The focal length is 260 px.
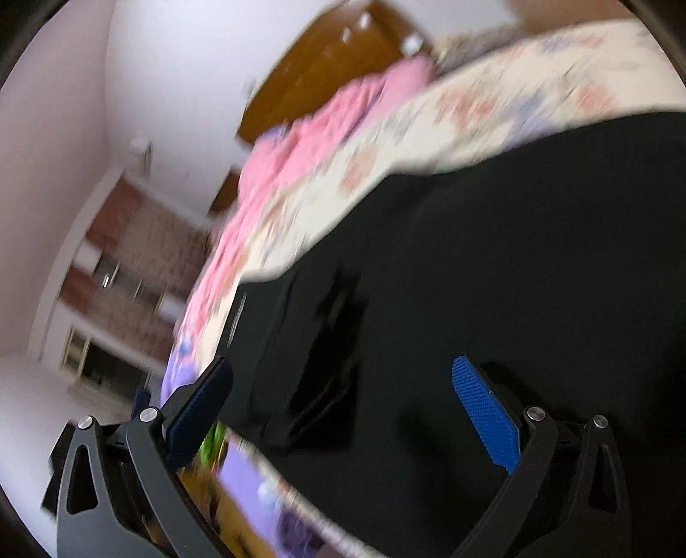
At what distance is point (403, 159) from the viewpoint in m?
0.268

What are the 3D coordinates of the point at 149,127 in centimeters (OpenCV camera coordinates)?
(-245.9, -198.9, 219.5)

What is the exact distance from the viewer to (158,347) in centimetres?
343.8

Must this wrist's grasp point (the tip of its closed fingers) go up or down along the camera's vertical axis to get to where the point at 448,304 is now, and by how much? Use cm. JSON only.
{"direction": "up", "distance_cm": 2.7}

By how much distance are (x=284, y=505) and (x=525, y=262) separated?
24.5 cm

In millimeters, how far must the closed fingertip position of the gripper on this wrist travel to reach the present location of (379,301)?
55

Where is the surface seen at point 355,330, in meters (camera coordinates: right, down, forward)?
(0.007, 0.030, 0.177)

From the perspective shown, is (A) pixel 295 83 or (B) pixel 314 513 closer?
(B) pixel 314 513

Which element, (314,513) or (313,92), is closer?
(314,513)

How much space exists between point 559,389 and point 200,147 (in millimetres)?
3337

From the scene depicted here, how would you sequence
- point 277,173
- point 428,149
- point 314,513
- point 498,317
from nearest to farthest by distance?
point 498,317 → point 314,513 → point 428,149 → point 277,173

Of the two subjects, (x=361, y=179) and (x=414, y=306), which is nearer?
(x=414, y=306)

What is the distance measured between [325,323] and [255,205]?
121.8cm

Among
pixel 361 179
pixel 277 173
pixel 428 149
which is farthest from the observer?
pixel 277 173

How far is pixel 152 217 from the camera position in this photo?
360.0 cm

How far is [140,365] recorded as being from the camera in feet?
10.644

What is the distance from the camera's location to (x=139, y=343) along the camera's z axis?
3266 millimetres

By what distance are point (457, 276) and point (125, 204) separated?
514.3 cm

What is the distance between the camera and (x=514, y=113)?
16.0 centimetres

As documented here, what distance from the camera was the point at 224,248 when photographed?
1.337 m

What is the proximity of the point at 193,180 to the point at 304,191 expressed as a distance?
3.406m

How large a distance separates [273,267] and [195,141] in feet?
9.672

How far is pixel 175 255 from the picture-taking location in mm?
3810

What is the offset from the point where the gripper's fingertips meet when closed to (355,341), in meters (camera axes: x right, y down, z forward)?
(0.006, 0.000, 0.043)

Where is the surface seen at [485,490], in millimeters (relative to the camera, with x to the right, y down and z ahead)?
(58, 85, 73)

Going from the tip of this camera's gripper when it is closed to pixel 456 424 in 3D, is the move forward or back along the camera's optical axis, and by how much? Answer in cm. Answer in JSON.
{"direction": "back", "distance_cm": 2.8}

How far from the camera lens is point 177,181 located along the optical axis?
3127 mm
